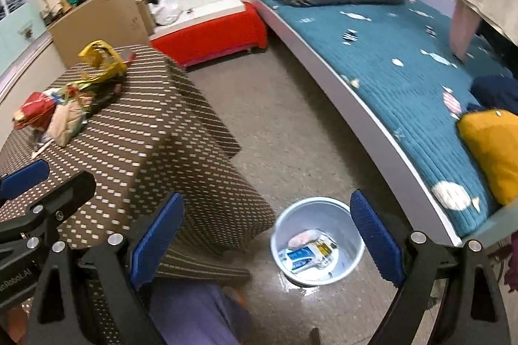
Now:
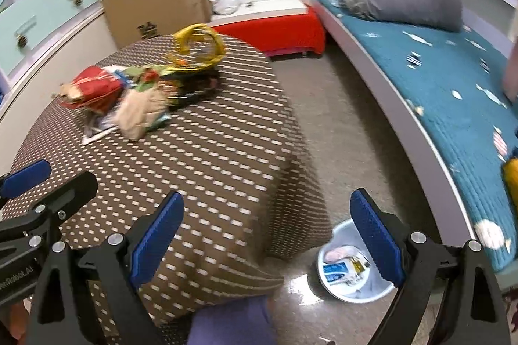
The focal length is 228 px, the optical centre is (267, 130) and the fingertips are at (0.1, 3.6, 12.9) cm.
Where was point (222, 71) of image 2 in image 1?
[128, 77]
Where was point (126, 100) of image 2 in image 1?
[55, 114]
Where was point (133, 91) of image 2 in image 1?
[60, 106]
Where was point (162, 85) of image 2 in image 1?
[81, 97]
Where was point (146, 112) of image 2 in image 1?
[68, 121]
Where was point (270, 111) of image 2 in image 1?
[155, 101]
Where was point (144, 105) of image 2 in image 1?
[66, 115]
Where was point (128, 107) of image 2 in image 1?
[55, 119]
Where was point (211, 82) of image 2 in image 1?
[116, 87]
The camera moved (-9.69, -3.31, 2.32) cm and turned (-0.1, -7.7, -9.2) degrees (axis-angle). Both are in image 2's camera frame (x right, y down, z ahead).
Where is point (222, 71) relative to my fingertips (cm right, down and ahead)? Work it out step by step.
In image 1: (128, 77)
Lens distortion: too large to triangulate
Depth by eye: about 30.3 cm
Right of the camera: about -6.2 cm
Down from the camera: about -8.1 cm
Offset = (right, down, depth) - fingertips = (-6.2, -8.1, 30.3) - (0.1, 3.6, 12.9) = (-6.3, -11.7, 17.4) cm
Between the fingers? no
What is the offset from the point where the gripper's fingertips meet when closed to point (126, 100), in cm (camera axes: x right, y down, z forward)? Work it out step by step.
In image 1: (55, 114)
Lens distortion: too large to triangulate
Depth by eye: about 23.1 cm
Right of the camera: about -16.7 cm
Down from the camera: about -3.6 cm
Offset = (right, down, depth) - fingertips = (-16.7, -3.6, 23.1) - (0.1, 3.6, 12.9) = (-16.8, -7.2, 10.2) cm
Between the fingers? no
